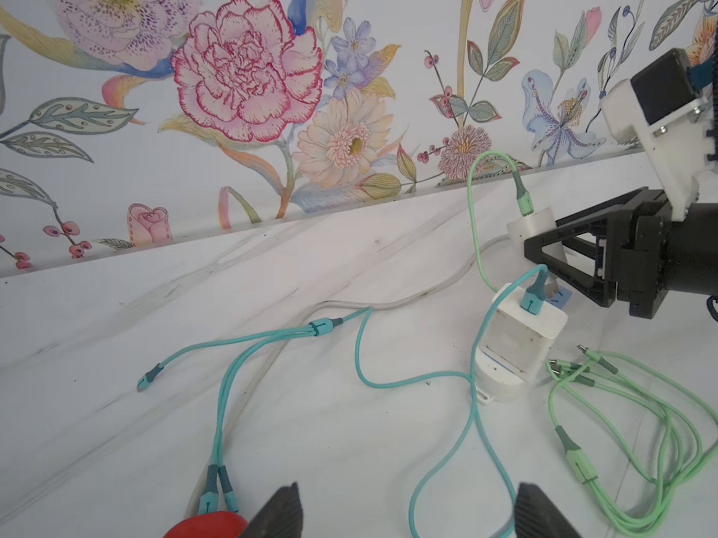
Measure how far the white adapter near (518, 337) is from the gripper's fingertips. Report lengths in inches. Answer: Approximately 7.8 in.
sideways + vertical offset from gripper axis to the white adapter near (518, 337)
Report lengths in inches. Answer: Right: 3.3 in, down: 2.2 in.
